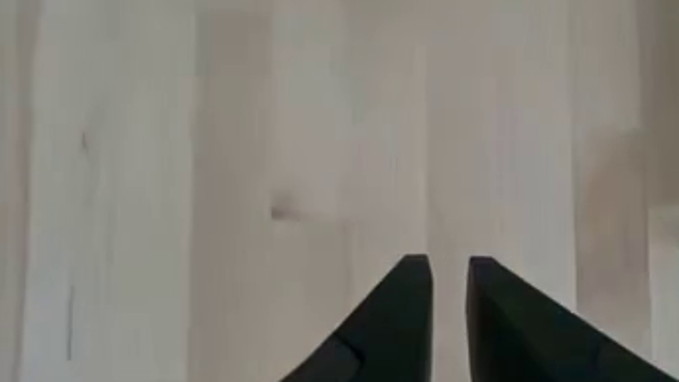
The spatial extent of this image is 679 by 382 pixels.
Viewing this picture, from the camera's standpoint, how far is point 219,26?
1.309ft

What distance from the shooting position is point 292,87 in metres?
0.396

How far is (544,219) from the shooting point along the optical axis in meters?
0.392

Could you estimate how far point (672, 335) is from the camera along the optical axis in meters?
0.387

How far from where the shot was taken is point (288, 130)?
394 mm

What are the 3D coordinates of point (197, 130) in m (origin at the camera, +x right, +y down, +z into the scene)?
(-0.084, -0.036, 0.394)

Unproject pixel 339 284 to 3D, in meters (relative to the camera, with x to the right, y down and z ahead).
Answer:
(0.001, 0.056, 0.388)

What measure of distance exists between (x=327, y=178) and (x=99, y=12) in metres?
0.171

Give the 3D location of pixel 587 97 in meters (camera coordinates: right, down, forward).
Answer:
(0.159, -0.060, 0.397)

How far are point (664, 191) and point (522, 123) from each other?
0.102 meters

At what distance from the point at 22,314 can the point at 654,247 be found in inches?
15.09

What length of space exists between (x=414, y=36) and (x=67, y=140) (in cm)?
21.8

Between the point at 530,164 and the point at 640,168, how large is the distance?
0.073 meters

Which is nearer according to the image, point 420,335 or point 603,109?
point 420,335

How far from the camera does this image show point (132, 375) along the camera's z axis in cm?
38.4

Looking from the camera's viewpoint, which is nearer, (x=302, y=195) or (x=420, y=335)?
(x=420, y=335)

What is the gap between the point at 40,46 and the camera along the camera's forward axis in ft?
1.304

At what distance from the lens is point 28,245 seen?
389 mm

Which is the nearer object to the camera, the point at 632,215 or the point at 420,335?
the point at 420,335

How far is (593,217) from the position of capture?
0.392 m

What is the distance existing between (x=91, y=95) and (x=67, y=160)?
0.135 ft
